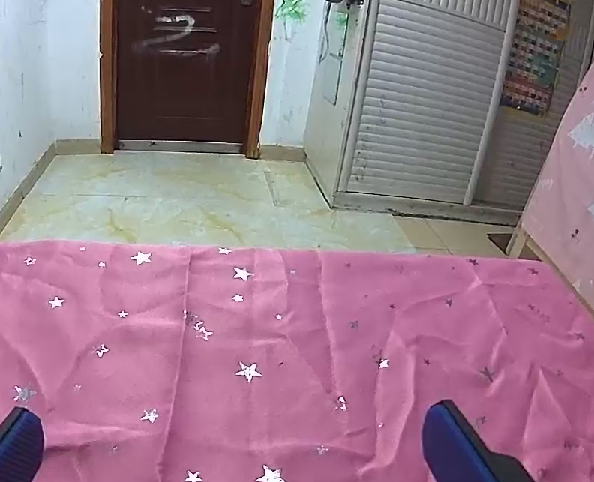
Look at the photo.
Query: If I'm looking through this camera, how far away is the spot at <190, 76>? In m, please. Round it.
Result: Approx. 2.4 m.
Query: How far is the spot at <513, 366> from me, looking through this camera? In m, please. Round it.
Result: Approx. 0.3 m.
Query: The spot at <400, 308> and the spot at <330, 358>: which is further from the camera?
Result: The spot at <400, 308>.
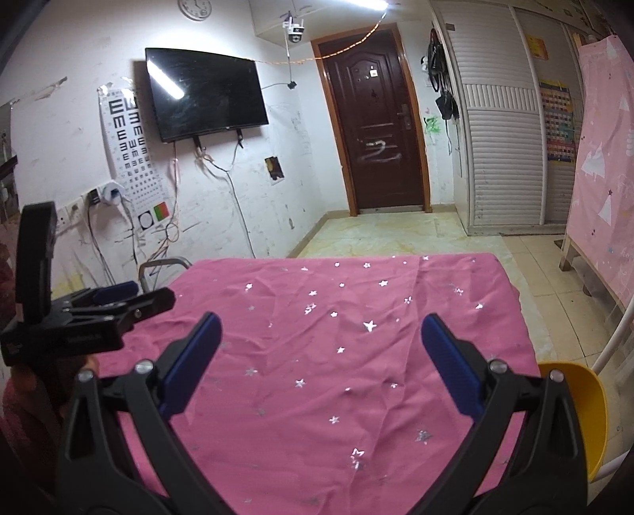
Query: If I'm looking through this camera, how far away is the spot at <432, 211>? In m, please. Round it.
Result: Approx. 2.4 m.
Query: How far is the spot at <264, 237> from me, looking through this camera? In m, please. Round it.
Result: Approx. 1.7 m.
Query: The spot at <235, 401> and the spot at <351, 332>: which is further from the camera?
Result: The spot at <351, 332>.
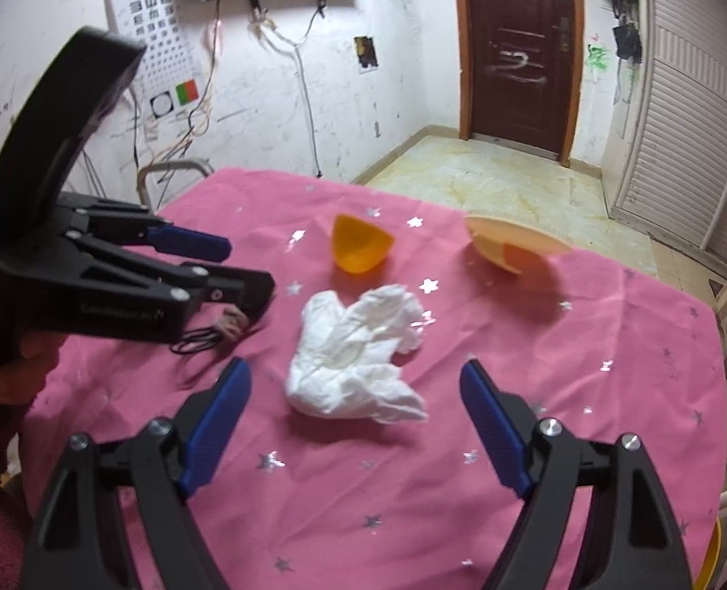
Query: If I'm looking through this camera, how far away is the spot at <273, 303>? In m, please. Round it.
Result: Approx. 0.2 m.
Query: How far is the spot at <516, 72> from me, looking through this camera? In m, please. Round it.
Result: Approx. 1.6 m.
Query: The spot at <459, 35> and the spot at <300, 483>: which is further from the camera?
Result: The spot at <459, 35>.
